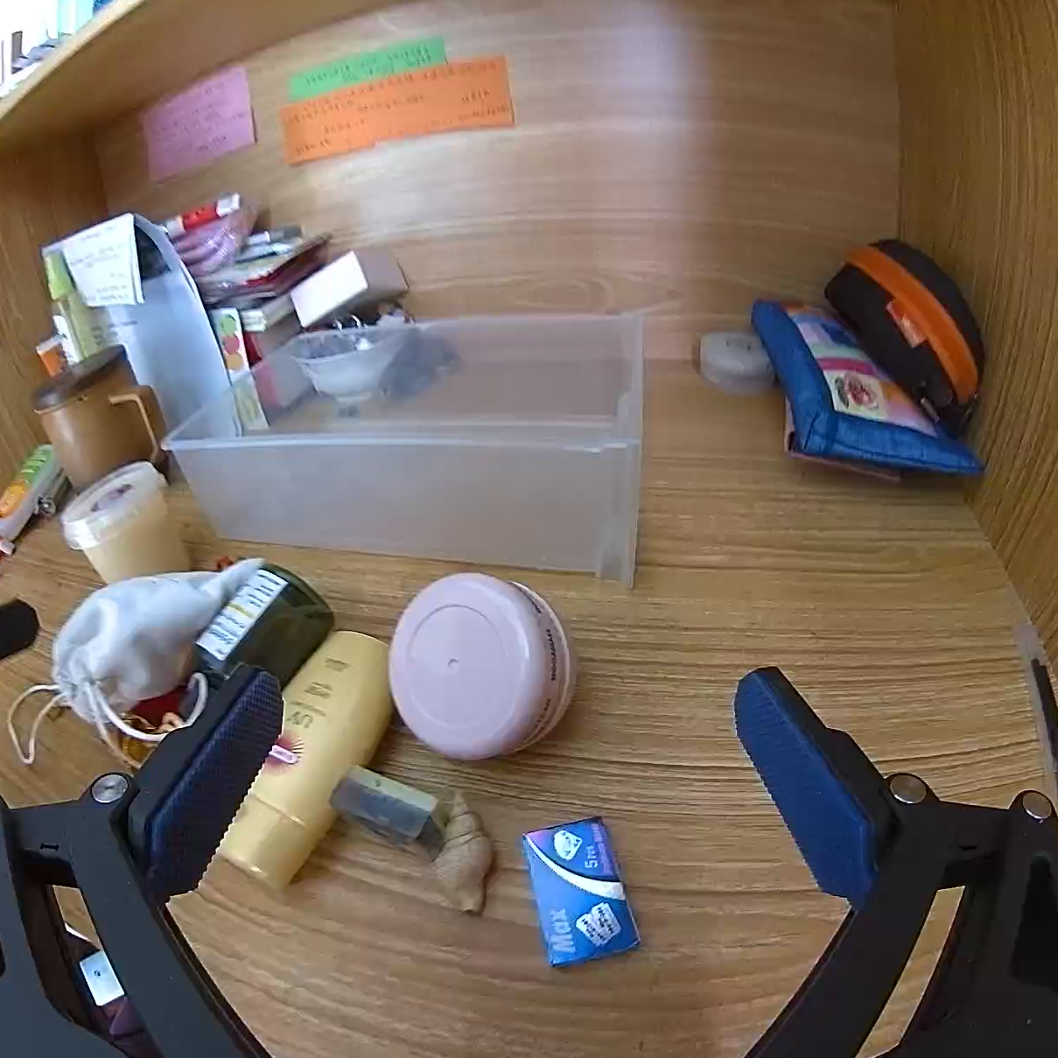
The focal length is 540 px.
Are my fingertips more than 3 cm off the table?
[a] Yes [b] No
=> a
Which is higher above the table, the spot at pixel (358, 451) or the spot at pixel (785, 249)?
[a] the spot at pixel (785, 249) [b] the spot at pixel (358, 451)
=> a
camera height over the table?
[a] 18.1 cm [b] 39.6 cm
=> a
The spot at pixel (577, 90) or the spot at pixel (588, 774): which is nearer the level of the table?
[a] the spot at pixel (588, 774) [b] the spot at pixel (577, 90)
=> a
